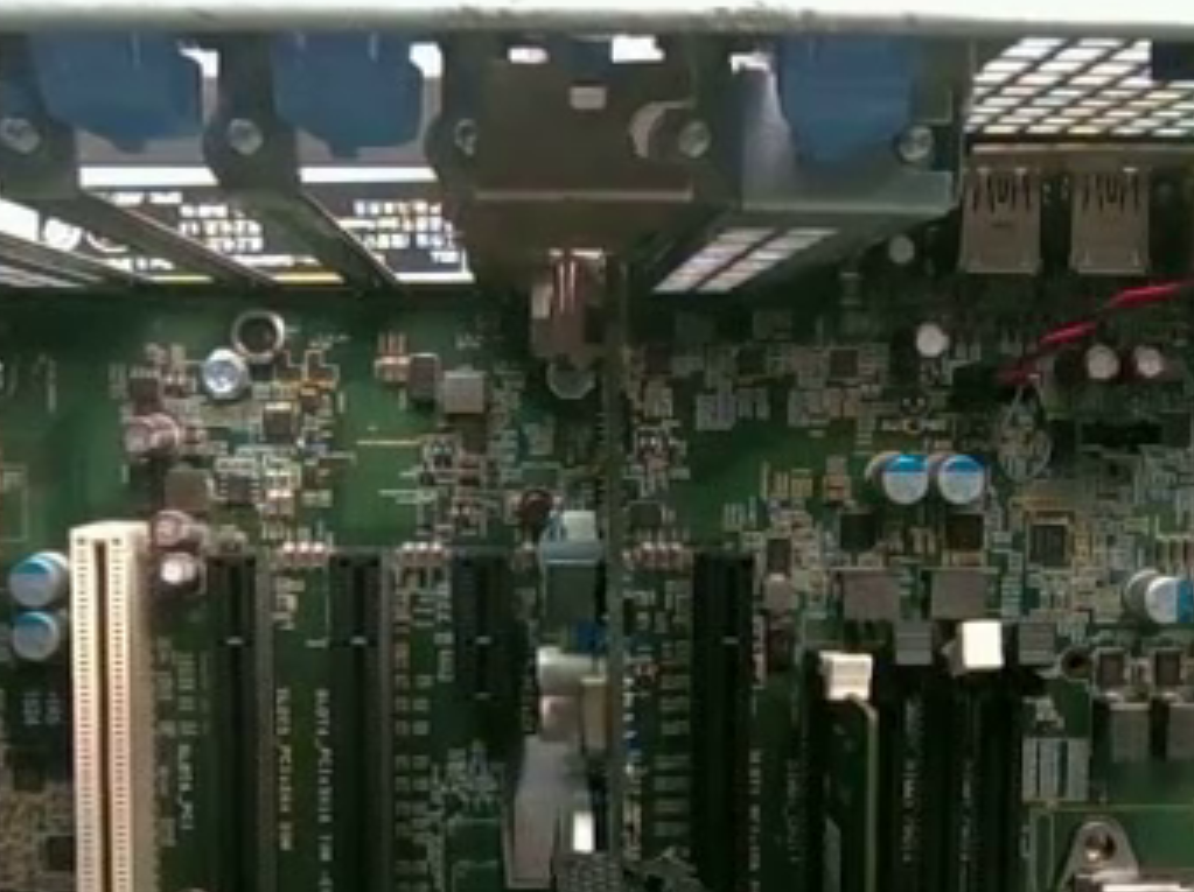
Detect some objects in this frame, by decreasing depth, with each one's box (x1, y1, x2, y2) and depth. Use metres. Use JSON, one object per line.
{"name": "black memory slot", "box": [452, 549, 525, 759], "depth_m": 0.233}
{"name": "blue capacitor", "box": [935, 455, 987, 507], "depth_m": 0.230}
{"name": "blue capacitor", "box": [7, 549, 70, 609], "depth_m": 0.228}
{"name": "blue capacitor", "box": [11, 612, 67, 665], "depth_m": 0.228}
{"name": "blue plastic clip", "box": [774, 35, 917, 164], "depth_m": 0.116}
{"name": "blue plastic clip", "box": [273, 35, 424, 161], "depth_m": 0.115}
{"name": "blue plastic clip", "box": [28, 35, 203, 150], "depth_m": 0.114}

